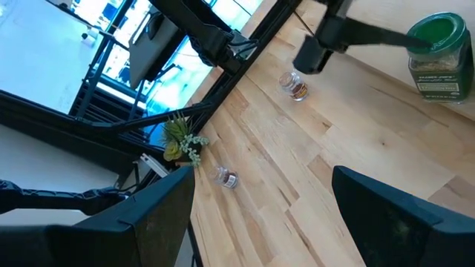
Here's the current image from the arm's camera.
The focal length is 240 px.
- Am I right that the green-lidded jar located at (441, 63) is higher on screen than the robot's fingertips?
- yes
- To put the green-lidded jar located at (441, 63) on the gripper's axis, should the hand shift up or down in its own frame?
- up
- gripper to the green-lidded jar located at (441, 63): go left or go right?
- right
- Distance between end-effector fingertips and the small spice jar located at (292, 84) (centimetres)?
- about 40.3 cm
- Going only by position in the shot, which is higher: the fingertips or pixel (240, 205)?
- the fingertips
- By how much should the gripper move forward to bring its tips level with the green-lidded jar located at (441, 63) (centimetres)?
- about 15.2 cm
